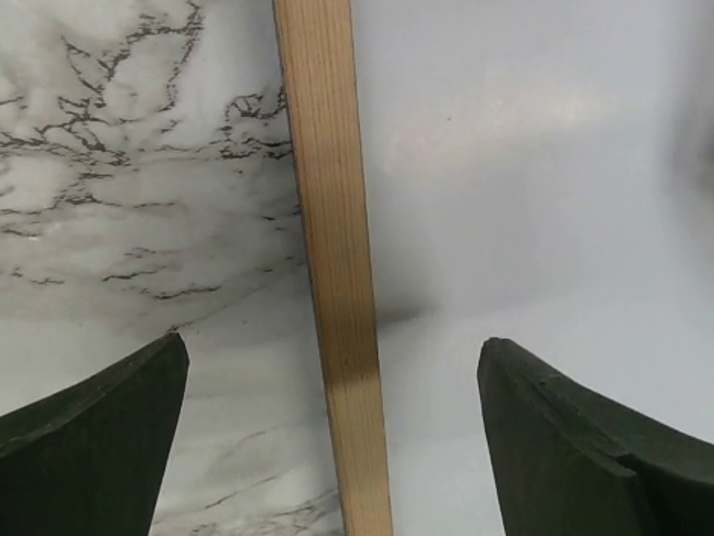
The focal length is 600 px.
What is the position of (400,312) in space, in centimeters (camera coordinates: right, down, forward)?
(1.3, 1.3, 17.6)

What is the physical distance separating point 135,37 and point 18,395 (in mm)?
105

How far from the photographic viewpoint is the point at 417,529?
220 mm

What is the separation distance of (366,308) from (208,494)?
9.4 centimetres

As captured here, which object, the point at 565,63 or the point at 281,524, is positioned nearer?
the point at 565,63

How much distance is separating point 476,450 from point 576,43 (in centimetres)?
13.4

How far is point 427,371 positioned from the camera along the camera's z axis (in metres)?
0.188

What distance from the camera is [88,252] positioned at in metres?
0.152

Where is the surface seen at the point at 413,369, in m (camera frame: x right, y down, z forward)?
(0.018, 0.032, 0.187)

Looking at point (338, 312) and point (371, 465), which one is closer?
point (338, 312)

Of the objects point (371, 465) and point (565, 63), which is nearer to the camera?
point (565, 63)

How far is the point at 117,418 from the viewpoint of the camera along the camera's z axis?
106mm

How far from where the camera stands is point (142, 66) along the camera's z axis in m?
0.135

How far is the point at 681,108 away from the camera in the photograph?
0.533ft

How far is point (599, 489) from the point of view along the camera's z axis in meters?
0.078

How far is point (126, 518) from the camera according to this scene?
0.110 metres

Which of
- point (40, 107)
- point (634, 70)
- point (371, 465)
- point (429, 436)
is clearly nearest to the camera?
point (40, 107)

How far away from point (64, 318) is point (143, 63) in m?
0.071

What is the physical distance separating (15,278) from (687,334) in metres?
0.207

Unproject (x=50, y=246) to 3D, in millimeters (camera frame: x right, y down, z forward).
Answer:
(-77, -5, 150)

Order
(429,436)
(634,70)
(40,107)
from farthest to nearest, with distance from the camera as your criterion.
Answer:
(429,436) → (634,70) → (40,107)

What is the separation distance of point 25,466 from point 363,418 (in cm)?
10.2

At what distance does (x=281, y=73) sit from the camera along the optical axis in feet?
0.421
